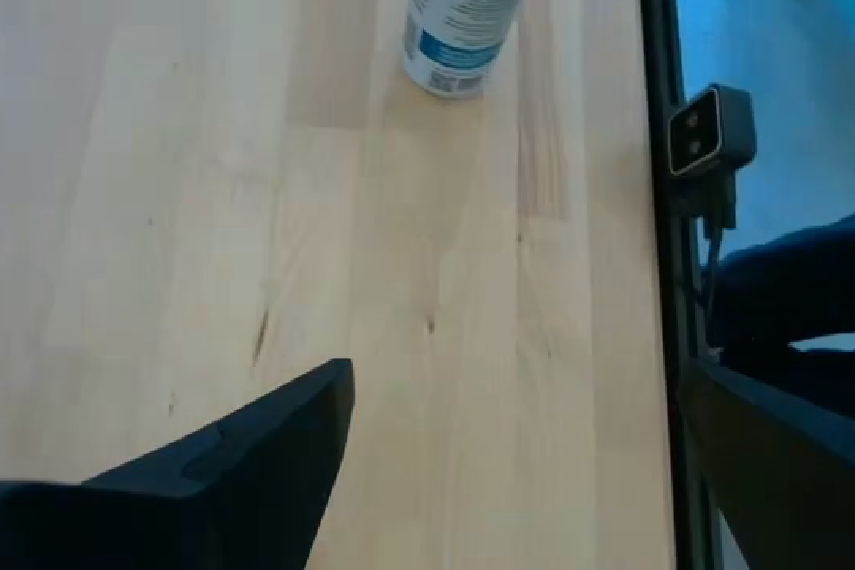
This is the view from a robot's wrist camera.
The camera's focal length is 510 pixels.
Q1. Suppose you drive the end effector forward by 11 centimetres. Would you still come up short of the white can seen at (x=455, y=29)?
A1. yes

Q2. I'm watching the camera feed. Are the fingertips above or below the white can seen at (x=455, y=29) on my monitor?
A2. below

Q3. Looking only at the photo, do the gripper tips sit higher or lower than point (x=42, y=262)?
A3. lower

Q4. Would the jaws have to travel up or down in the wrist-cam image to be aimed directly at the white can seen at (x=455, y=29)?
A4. up

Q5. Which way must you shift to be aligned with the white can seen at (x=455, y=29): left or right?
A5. left

